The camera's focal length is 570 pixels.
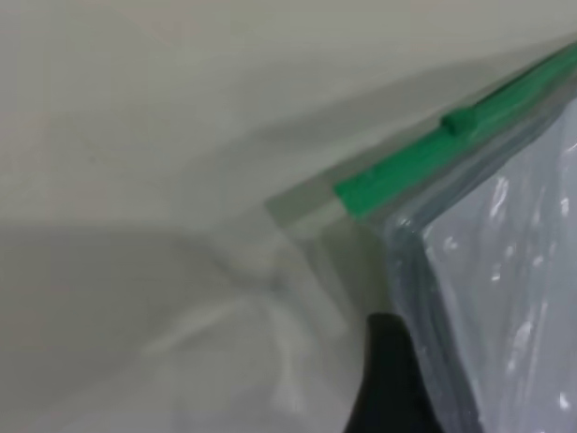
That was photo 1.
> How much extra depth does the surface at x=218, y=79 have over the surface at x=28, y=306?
2.2 centimetres
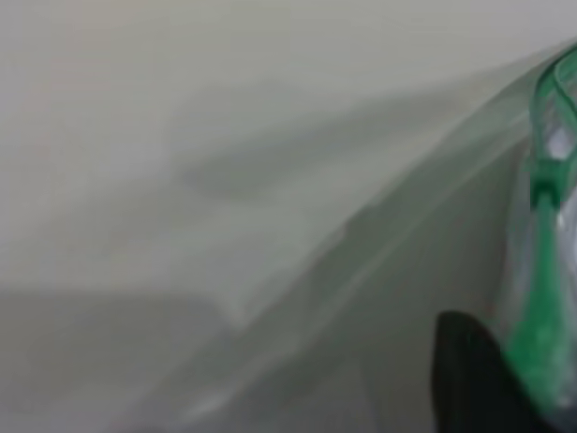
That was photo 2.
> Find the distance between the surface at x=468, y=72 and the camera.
16.0 centimetres
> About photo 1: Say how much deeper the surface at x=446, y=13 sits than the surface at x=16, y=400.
5.8 centimetres
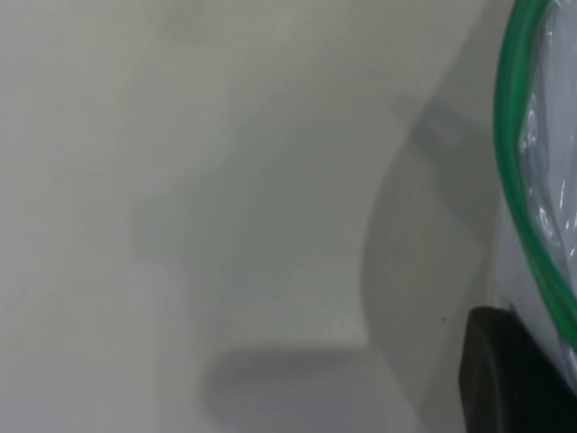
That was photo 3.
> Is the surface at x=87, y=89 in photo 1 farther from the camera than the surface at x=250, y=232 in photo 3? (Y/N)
N
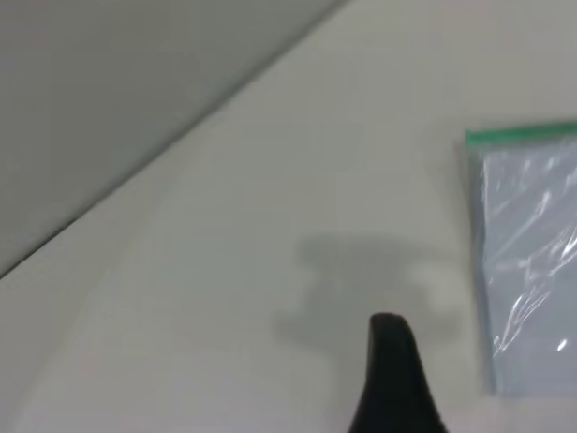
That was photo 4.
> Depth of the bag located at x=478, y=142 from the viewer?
50.1 centimetres
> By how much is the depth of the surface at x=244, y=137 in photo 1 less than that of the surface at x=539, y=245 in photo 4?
34.2 centimetres
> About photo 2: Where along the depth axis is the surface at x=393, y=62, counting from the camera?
15.2 centimetres
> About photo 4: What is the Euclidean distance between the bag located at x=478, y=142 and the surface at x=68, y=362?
42.9 centimetres
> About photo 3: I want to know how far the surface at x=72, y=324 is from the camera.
18.8 centimetres
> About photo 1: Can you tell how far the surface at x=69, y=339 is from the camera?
12.8 centimetres
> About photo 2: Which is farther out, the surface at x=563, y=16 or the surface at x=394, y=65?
the surface at x=563, y=16
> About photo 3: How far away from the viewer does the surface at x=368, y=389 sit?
18.0 centimetres
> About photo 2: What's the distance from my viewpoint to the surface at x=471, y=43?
15.8 centimetres
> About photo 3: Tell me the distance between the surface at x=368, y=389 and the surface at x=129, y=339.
7.8 centimetres
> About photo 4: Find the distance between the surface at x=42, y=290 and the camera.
55.8 centimetres
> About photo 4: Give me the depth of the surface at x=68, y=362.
54.9 centimetres
